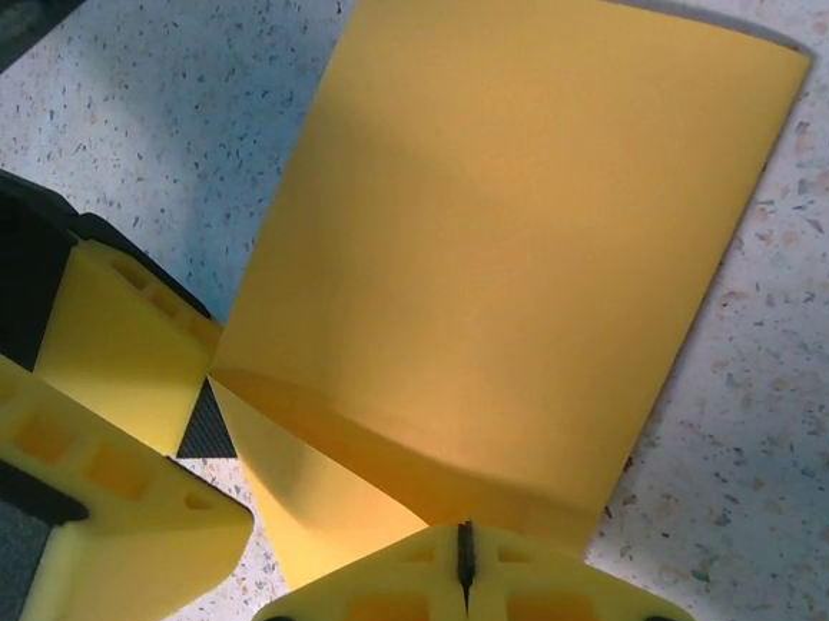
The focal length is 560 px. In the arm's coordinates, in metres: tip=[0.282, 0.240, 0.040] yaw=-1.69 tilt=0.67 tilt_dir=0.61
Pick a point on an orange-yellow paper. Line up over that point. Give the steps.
Orange-yellow paper: at (520, 178)
Going straight down, the gripper lands at: (522, 521)
Gap right in the picture ≈ 0.001 m
Gap up in the picture ≈ 0.070 m
Picture right, in the arm's axes = (cos(yaw), sin(yaw)) = (cos(-1.69), sin(-1.69)) = (-0.119, -0.993)
Picture up, in the arm's axes = (-sin(yaw), cos(yaw)) = (0.993, -0.119)
Move = gap right × picture right + gap up × picture up = 0.001 × (-0.119, -0.993) + 0.070 × (0.993, -0.119) = (0.069, -0.009) m
Target = tip + move = (0.282, 0.240) + (0.069, -0.009) = (0.351, 0.231) m
Length of the move = √(0.069² + (-0.009)²) = 0.070 m
Already lined up (within 0.02 m)? 0.070 ≥ 0.02, so no
